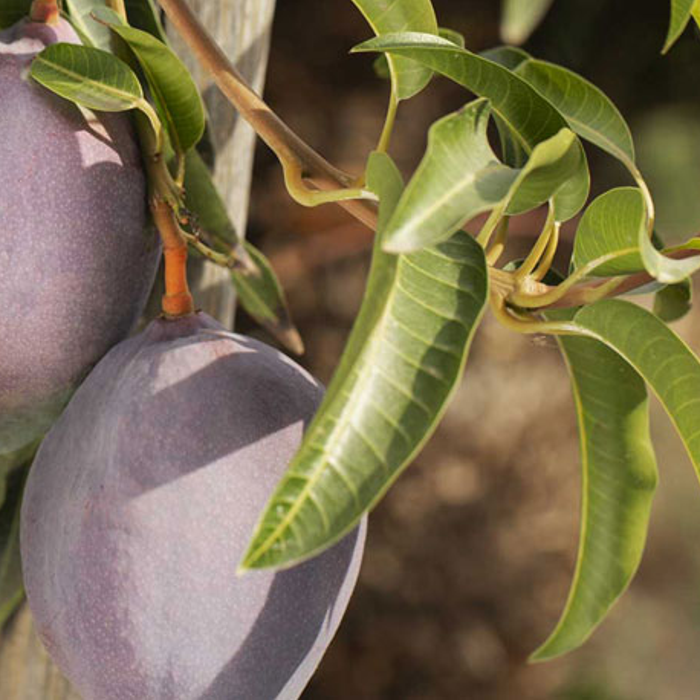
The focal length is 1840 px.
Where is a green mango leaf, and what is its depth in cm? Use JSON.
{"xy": [378, 388], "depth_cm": 43.2}
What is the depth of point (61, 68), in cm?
50.1
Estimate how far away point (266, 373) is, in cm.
51.3
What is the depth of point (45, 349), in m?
0.53
